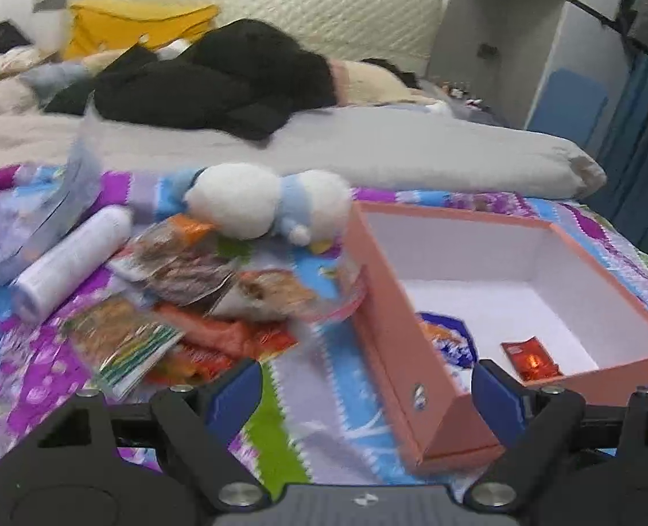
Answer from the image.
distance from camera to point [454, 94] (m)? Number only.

2.11

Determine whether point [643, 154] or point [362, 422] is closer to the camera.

point [362, 422]

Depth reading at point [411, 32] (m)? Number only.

1.89

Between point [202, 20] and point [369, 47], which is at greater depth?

point [369, 47]

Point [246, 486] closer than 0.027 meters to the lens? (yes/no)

No.

